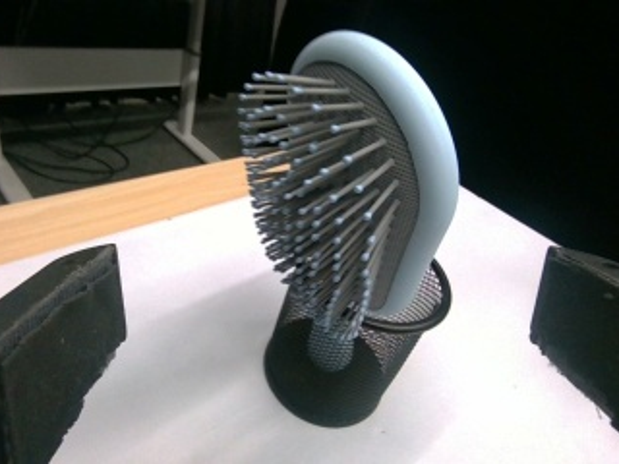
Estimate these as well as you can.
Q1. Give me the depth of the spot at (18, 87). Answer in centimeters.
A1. 130.5 centimeters from the camera.

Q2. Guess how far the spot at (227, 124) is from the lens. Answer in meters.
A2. I'd say 2.079 meters.

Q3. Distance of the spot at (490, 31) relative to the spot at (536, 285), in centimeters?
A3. Roughly 84.0 centimeters.

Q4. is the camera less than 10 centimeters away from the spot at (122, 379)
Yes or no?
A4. no

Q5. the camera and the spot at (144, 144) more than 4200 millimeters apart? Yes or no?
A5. no

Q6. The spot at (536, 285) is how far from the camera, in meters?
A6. I'd say 0.446 meters.

